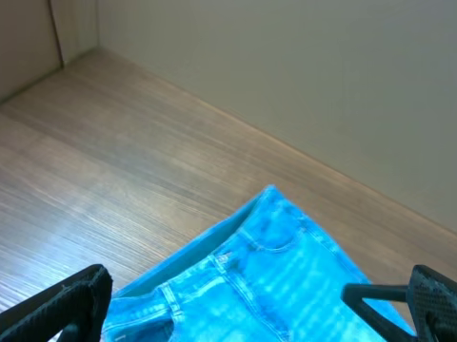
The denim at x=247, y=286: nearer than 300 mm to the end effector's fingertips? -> No.
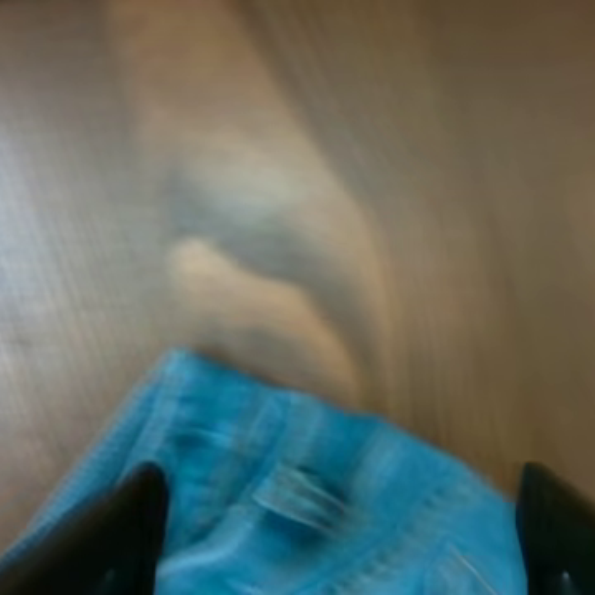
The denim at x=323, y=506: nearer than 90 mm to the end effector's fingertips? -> No.
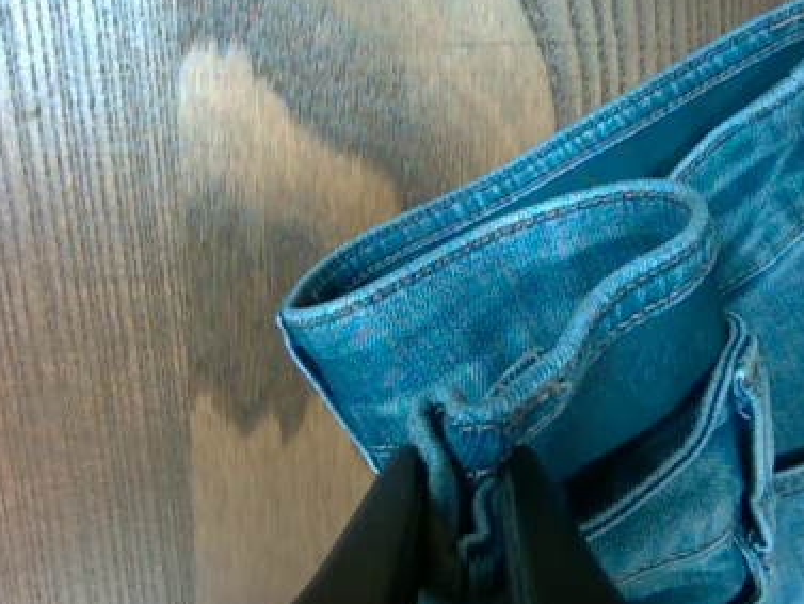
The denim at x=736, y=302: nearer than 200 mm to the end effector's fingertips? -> Yes.
